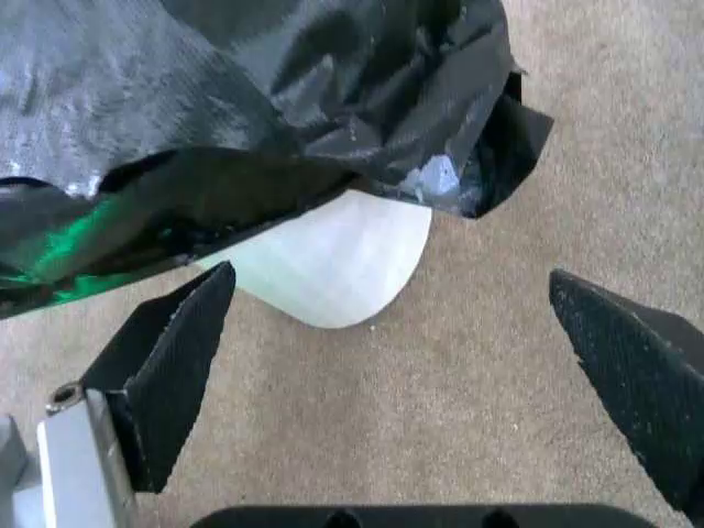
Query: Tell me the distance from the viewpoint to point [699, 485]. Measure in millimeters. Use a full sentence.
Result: Point [699, 485] appears at a camera distance of 71 millimeters.
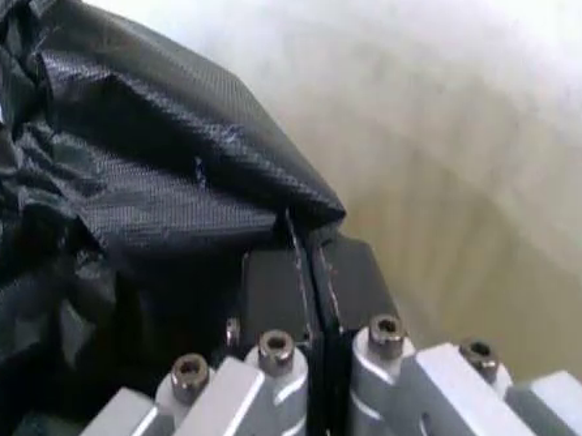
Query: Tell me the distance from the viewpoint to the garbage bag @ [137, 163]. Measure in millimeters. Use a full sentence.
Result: The garbage bag @ [137, 163] appears at a camera distance of 136 millimeters.
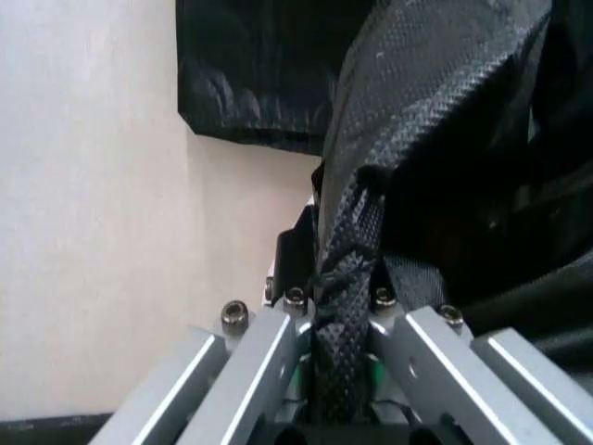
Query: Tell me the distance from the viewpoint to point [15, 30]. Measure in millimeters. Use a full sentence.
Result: Point [15, 30] appears at a camera distance of 273 millimeters.
